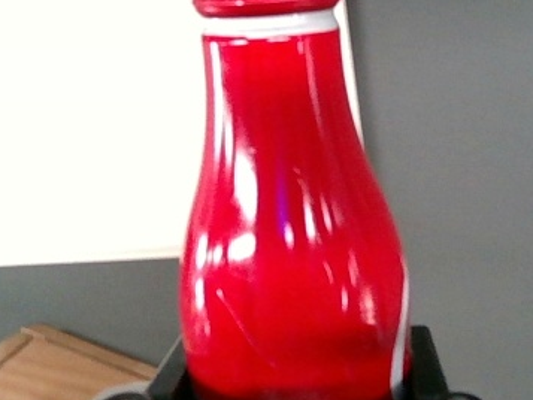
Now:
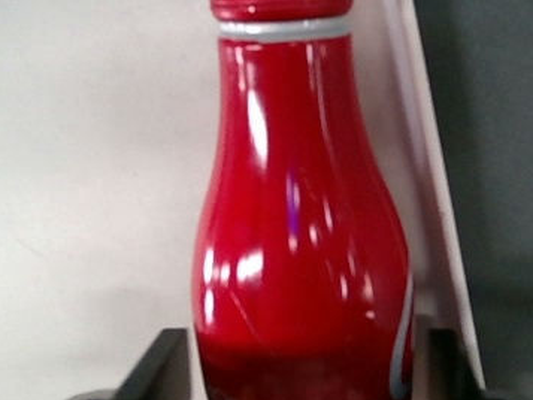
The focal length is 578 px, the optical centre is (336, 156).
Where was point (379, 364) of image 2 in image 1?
moved
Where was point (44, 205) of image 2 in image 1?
[160, 68]
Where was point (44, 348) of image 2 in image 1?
[145, 144]
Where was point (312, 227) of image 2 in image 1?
moved
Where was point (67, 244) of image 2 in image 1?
[169, 87]
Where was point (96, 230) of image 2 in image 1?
[185, 80]
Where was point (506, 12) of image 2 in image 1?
out of view
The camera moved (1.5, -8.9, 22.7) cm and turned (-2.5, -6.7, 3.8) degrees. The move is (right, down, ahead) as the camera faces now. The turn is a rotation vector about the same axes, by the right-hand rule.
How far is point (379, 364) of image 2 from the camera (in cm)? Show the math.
Match in image 1: it moved, so can't triangulate
Depth by eye: about 12.9 cm
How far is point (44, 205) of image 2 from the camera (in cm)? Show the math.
Match in image 1: (160, 68)
Lens distortion: small
With the camera's turn undone = (160, 68) rotated by (2.5, 6.7, -3.8) degrees = (225, 54)
Disparity in x = 225 - 44 = 181 px
Pixels from centre = 225 - 336 = -111 px
Depth = (focal length * move right - pixels from centre * move ahead) / disparity = (578 * 1.5 - (-111) * 22.7) / 181 = (867 - (-2519.7)) / 181 = 3386.7 / 181 = 18.7 cm
